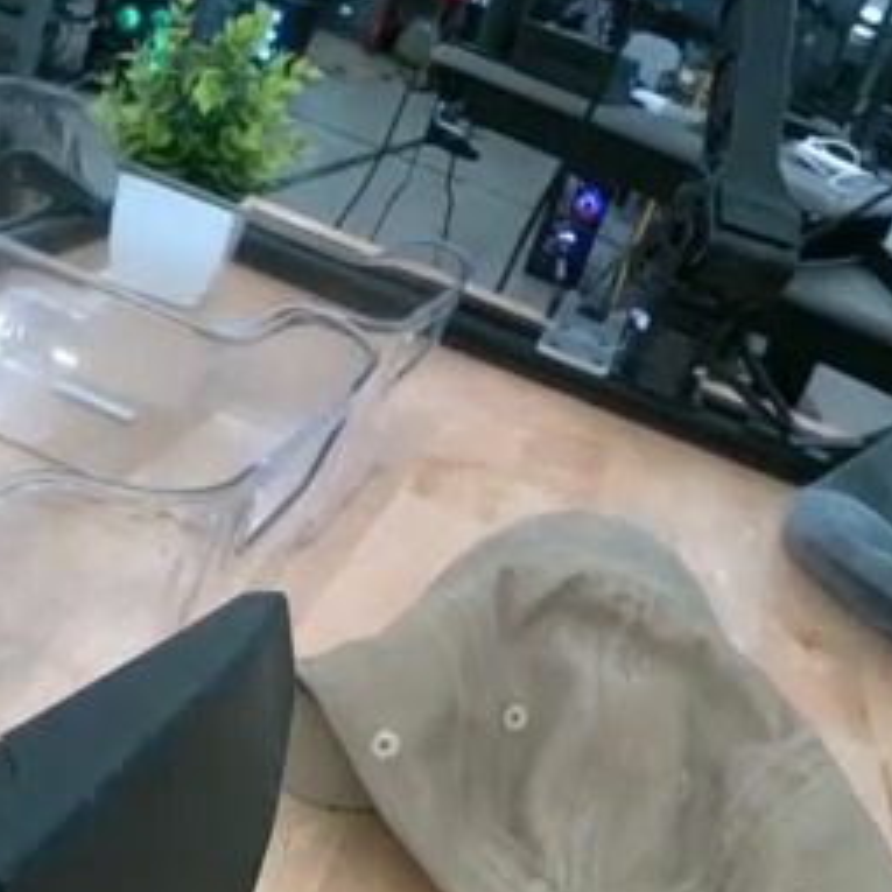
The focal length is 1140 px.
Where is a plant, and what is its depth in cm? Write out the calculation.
Pixel: (194, 99)
Edges: (151, 38), (286, 165)
Apparent size = sqrt((286 - 151)**2 + (165 - 38)**2) = 185 px
Real size ~ 10.0 cm
Distance = focal length * real size / apparent size = 1140 * 10.0 / 185 = 61.6 cm
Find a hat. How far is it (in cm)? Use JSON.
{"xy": [582, 760], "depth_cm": 31.9}
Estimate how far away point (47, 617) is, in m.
0.364
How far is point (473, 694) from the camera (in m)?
0.318
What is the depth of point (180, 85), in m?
0.621
